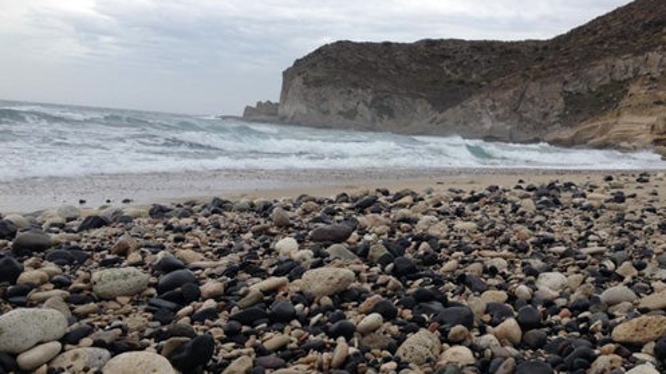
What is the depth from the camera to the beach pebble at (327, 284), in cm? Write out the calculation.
Opposite edges: (299, 287), (355, 274)
Actual size across the line of sight ≈ 34.6 cm
Size in pixels = √((355 − 299)² + (287 − 274)²) = 57 px
Focal length ≈ 560 px
Distance = focal length × actual size ÷ size in pixels = 560 × 34.6 ÷ 57 = 339.9 cm
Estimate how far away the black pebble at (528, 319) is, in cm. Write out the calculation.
Opposite edges: (515, 317), (542, 317)
Actual size across the line of sight ≈ 14.5 cm
Size in pixels = 542 − 515 = 27 px
Distance = focal length × actual size ÷ size in pixels = 560 × 14.5 ÷ 27 = 300.7 cm
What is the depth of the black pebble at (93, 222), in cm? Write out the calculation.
Opposite edges: (77, 226), (108, 221)
Actual size across the line of sight ≈ 29.9 cm
Size in pixels = √((108 − 77)² + (226 − 221)²) = 31 px
Distance = focal length × actual size ÷ size in pixels = 560 × 29.9 ÷ 31 = 540.1 cm
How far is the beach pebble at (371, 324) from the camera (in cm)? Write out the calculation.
Opposite edges: (356, 330), (382, 317)
Actual size across the line of sight ≈ 15.4 cm
Size in pixels = √((382 − 356)² + (330 − 317)²) = 29 px
Distance = focal length × actual size ÷ size in pixels = 560 × 15.4 ÷ 29 = 297.4 cm
